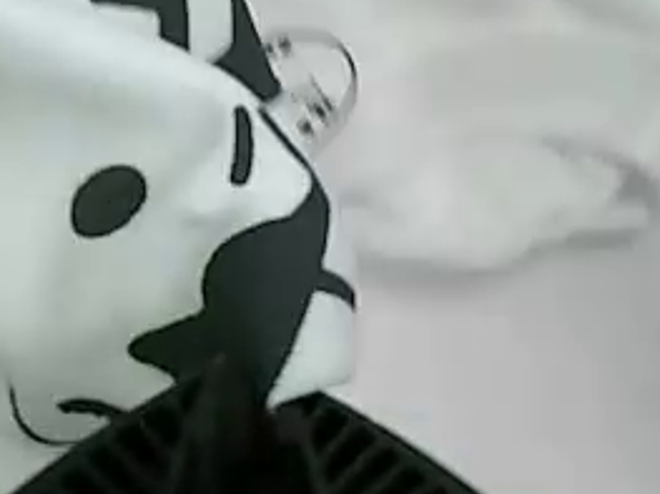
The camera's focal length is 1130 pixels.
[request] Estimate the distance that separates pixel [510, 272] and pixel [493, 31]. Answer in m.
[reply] 0.050 m
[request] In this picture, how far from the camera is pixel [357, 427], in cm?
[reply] 12.1 cm
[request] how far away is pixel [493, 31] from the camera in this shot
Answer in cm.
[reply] 22.1 cm
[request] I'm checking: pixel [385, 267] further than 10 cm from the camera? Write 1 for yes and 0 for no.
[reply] 1
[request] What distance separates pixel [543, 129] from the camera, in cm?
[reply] 22.6 cm
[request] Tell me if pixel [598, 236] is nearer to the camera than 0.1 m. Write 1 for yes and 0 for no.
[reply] 0
